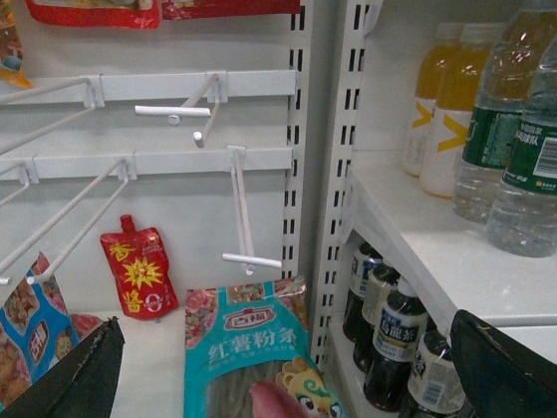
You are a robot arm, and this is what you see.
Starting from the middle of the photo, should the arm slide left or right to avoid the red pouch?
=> right
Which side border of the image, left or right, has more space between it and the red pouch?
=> right
